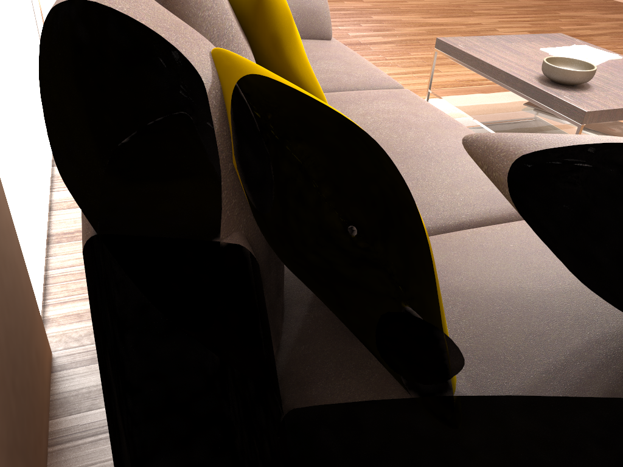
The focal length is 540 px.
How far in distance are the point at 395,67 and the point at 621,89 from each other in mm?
2236

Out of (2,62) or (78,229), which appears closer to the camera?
(2,62)

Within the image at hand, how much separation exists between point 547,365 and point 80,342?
1.37m

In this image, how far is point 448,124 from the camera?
186 centimetres

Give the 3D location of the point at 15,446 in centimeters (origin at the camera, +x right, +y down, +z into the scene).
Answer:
(-59, 42, 108)

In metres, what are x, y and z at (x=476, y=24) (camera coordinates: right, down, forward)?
(1.80, -2.28, 5.88)

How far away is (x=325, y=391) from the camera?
2.91 feet

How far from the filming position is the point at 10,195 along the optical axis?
1.59m

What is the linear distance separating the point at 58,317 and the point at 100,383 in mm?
344

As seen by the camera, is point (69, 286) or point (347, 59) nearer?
point (69, 286)

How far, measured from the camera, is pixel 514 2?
714cm

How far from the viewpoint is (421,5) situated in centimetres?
660

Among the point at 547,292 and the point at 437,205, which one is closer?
the point at 547,292

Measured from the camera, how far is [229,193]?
0.89 metres

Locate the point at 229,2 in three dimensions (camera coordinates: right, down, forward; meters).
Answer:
(-0.24, -0.66, 1.55)

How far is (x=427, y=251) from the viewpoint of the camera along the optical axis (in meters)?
0.96

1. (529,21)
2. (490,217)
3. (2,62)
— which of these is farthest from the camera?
(529,21)

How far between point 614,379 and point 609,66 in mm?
2249

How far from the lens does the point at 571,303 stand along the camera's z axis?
41.5 inches

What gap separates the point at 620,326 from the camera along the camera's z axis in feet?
3.30

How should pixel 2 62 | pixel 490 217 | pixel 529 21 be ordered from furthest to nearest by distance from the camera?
1. pixel 529 21
2. pixel 2 62
3. pixel 490 217

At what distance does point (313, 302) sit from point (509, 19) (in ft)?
20.3

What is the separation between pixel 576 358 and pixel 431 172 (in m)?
0.73
